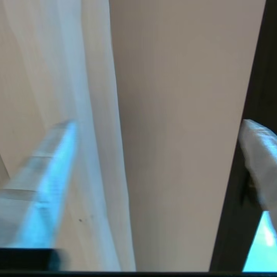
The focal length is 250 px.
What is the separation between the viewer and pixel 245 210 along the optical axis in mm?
523

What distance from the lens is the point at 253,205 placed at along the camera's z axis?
514 mm

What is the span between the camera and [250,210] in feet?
1.710

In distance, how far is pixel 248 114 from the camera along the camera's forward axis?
16.75 inches
